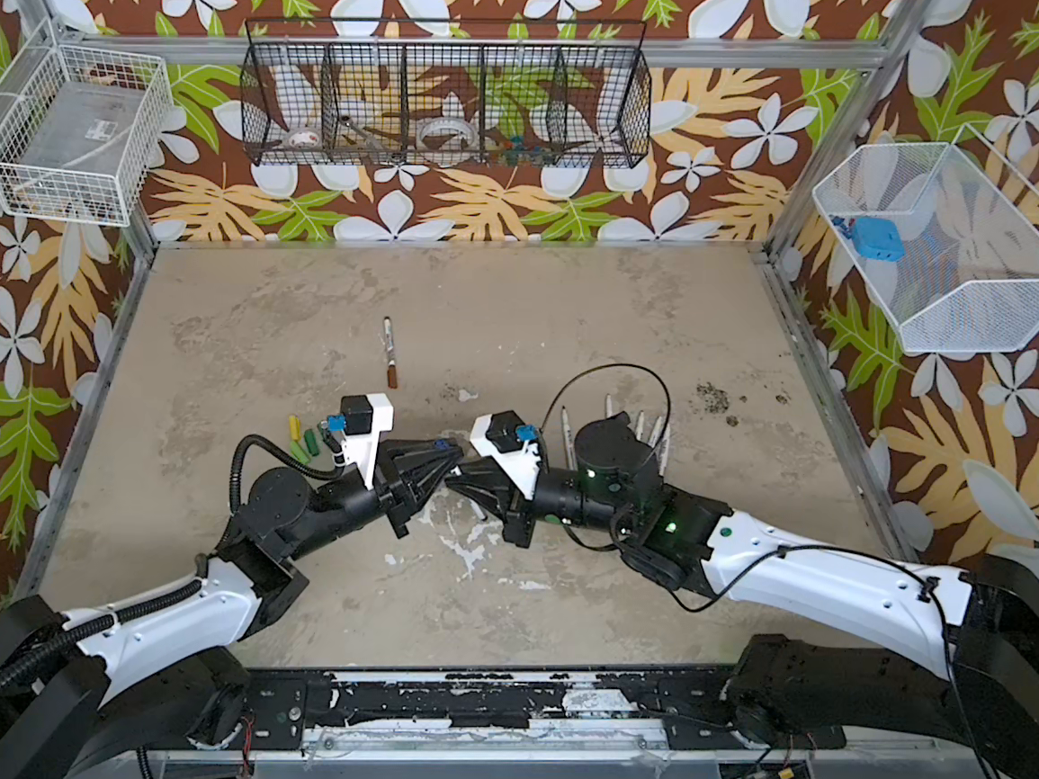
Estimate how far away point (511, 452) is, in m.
0.64
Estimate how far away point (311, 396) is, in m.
1.03
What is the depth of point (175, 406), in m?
1.02
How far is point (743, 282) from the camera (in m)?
1.19
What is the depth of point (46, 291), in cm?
96.1
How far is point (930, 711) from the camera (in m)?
0.49
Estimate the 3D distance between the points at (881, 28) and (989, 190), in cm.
30.6
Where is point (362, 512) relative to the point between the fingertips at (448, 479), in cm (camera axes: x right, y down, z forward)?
-9.0, 1.6, -7.0
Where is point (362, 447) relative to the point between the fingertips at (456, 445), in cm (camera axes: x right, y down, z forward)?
-9.5, -1.1, -6.3
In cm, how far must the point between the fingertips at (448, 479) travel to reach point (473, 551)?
19.3
